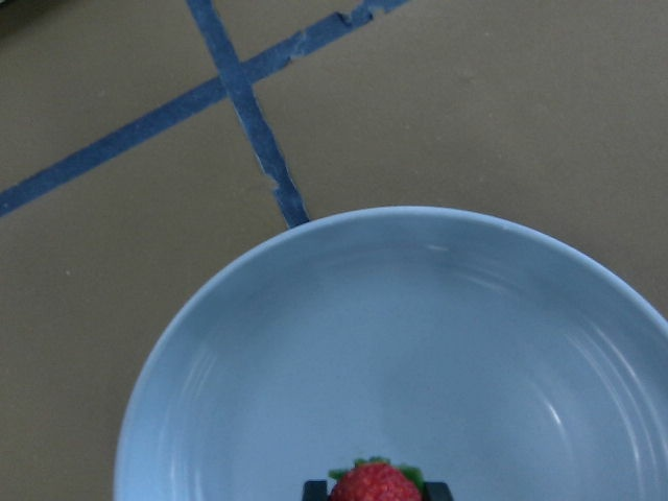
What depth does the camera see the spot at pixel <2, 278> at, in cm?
22 cm.

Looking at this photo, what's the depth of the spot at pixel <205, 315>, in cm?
19 cm.

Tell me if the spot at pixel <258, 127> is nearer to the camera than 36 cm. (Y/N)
Y.

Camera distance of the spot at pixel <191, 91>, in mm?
208 mm.

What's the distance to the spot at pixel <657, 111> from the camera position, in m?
0.18 m.

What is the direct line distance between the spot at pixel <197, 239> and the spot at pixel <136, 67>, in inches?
3 in.

